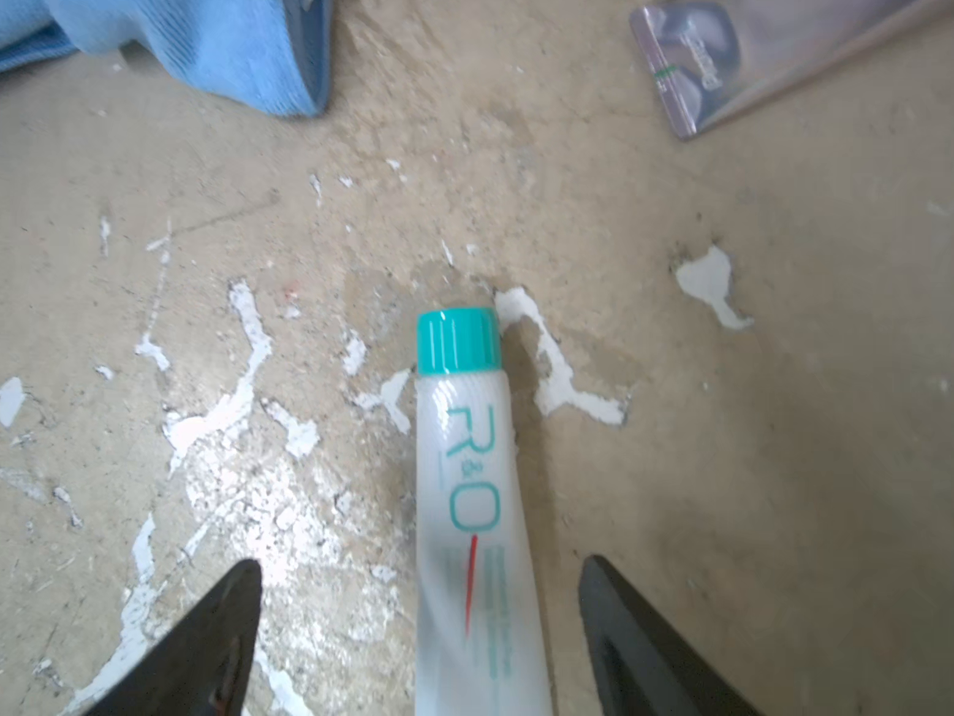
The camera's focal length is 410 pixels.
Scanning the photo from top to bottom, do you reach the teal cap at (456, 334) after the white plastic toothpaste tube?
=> No.
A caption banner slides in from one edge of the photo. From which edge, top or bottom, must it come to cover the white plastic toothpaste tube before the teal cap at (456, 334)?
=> Bottom.
